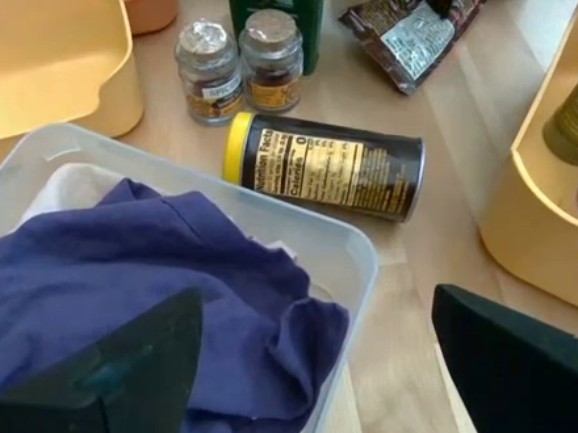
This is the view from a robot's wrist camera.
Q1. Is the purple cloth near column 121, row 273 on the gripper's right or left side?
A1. Left

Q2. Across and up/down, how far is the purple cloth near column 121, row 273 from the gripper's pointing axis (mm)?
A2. 75 mm left, 22 mm down

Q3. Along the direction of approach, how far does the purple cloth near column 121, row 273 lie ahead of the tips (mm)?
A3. About 67 mm

